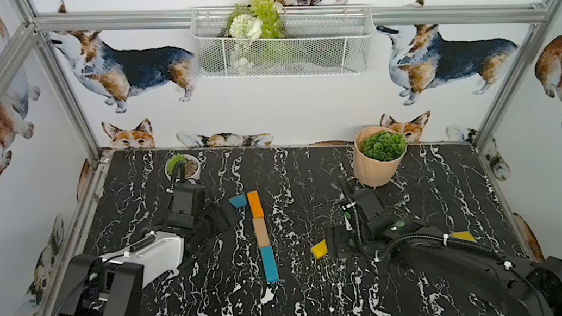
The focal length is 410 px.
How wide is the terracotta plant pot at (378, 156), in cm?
13.3
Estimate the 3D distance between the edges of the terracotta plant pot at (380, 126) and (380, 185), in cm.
16.2
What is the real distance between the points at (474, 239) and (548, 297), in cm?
54.0
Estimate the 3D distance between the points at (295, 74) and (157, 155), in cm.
53.4
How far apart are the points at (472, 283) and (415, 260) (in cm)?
9.1
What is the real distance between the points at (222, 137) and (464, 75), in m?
0.710
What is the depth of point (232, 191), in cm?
114.0
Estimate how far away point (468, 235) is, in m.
1.033
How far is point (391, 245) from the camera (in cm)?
63.2
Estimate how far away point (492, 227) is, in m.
1.054
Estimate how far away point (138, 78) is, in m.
1.084
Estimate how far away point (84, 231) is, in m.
1.080
